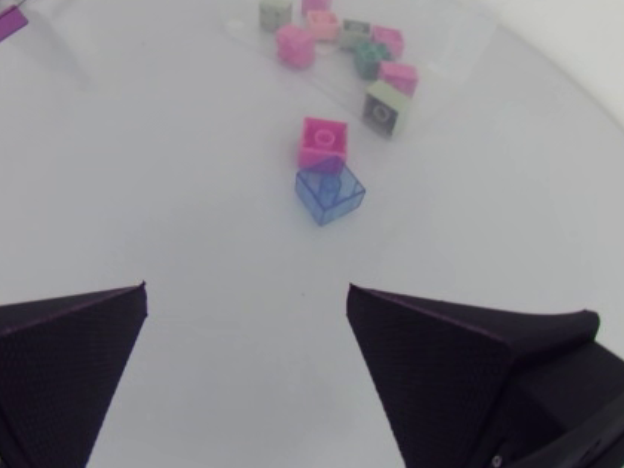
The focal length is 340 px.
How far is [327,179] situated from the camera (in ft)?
0.68

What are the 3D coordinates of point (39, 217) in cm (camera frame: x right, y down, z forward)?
(-20.0, -0.8, 19.1)

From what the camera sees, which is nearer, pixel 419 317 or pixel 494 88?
pixel 419 317

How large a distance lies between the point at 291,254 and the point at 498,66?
37.2 centimetres

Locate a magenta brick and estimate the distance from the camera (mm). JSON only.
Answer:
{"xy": [323, 141], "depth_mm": 230}

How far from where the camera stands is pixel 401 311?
80mm

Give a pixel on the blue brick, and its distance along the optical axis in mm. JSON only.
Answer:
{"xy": [330, 190], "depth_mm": 202}

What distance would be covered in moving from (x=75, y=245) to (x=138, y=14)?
34.8 centimetres

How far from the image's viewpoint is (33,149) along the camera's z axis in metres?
0.22

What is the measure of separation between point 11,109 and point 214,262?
12.14 inches

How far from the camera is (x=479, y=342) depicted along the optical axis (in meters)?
0.05

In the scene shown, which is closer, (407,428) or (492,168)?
(407,428)

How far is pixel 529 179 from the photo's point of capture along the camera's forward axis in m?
0.26

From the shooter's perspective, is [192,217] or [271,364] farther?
[192,217]

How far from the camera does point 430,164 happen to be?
0.25 m

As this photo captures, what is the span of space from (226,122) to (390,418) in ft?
0.77

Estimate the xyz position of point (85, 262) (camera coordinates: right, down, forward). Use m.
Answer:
(-0.144, 0.021, 0.182)

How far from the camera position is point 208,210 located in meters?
0.21

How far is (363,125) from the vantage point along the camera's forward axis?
0.857ft
